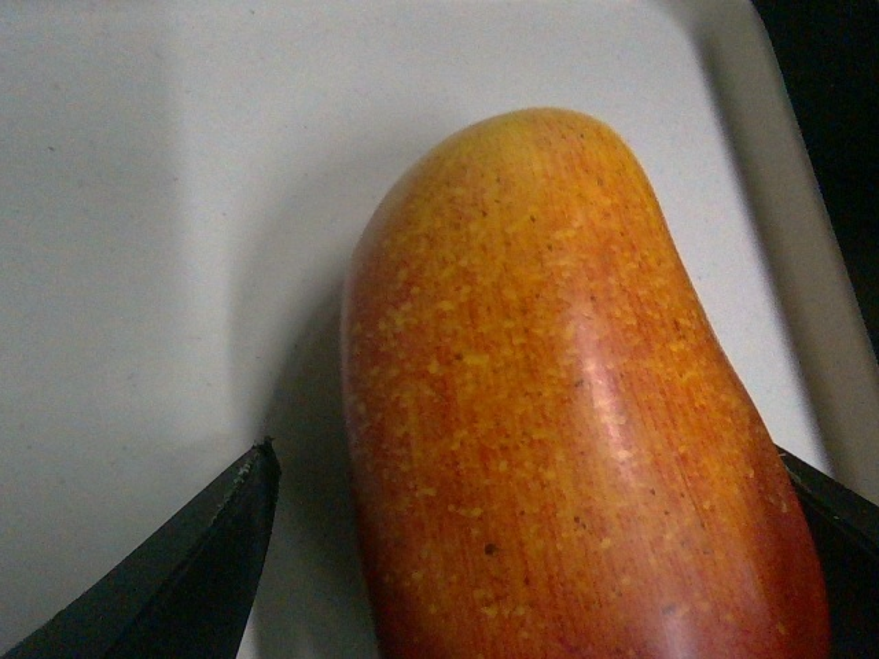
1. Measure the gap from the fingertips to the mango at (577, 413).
From the fingertips, the distance to the mango at (577, 413) comes to 4.2 cm.
